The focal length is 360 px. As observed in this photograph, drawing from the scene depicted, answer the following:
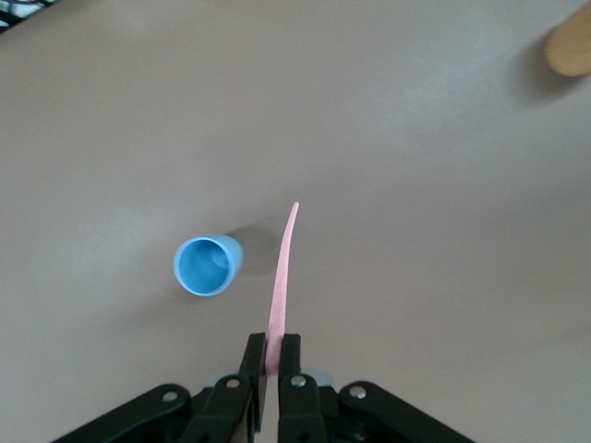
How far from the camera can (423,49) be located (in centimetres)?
51.0

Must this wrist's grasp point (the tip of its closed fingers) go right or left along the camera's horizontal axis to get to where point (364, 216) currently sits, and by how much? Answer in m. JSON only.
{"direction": "right", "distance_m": 0.112}

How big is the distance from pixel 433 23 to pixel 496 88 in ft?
0.422

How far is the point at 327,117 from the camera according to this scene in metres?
0.534

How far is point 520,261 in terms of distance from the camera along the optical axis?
0.527 m

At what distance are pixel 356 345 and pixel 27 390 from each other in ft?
1.959

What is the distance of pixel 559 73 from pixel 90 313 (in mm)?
818

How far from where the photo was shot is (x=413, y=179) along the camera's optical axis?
0.531 meters

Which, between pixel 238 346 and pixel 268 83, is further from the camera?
pixel 238 346

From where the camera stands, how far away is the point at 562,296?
52.6 cm

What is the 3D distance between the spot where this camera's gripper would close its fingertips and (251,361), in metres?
0.032

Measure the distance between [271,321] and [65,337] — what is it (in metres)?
0.619

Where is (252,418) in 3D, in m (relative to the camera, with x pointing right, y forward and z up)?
(-0.015, 0.121, -0.066)

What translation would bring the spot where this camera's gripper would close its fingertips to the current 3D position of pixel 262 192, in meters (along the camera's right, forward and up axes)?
(-0.044, 0.393, 0.107)

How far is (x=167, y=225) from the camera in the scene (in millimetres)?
578

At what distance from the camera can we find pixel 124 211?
1.914ft

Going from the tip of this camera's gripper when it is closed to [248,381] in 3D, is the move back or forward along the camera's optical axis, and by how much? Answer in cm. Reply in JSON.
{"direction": "back", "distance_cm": 4.5}

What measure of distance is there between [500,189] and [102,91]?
630 millimetres

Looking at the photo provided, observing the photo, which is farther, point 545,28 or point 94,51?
point 94,51

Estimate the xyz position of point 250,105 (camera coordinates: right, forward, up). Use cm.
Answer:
(-7.2, 54.4, 17.9)

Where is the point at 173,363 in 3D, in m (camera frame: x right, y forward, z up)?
(-0.212, 0.603, -0.238)

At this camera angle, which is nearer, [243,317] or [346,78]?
[346,78]

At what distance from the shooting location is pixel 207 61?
54.4 centimetres

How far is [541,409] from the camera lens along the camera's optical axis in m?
0.547

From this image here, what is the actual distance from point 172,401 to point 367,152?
478 millimetres
